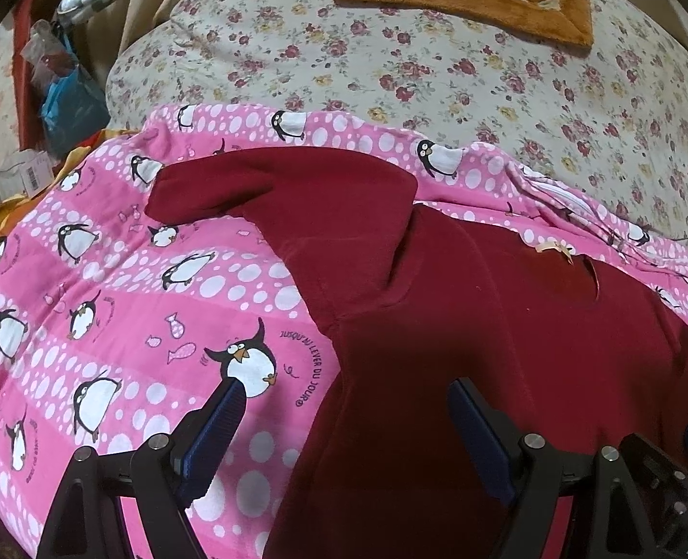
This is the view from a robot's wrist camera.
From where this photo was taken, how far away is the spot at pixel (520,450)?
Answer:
61 millimeters
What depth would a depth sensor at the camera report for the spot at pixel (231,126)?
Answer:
351 millimeters
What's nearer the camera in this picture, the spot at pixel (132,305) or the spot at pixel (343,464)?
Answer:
The spot at pixel (343,464)
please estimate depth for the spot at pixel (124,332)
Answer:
178 millimeters
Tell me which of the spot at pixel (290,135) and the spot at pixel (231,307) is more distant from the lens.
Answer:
The spot at pixel (290,135)
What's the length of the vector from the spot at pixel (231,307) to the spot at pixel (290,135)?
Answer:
245 millimeters
